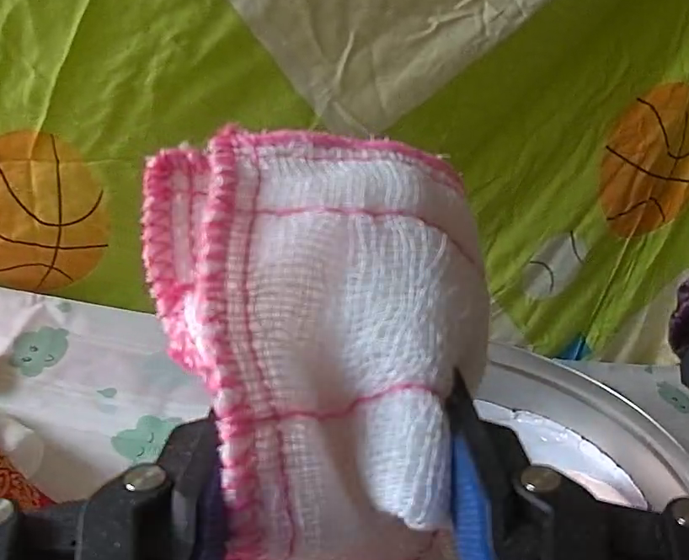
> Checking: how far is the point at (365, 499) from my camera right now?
94 mm.
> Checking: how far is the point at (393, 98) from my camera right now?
357 mm.
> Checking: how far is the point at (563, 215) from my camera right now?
440 mm.
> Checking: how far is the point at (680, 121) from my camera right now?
407 mm.
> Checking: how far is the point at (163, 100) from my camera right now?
329 mm.
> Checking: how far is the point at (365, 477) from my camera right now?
95 mm.
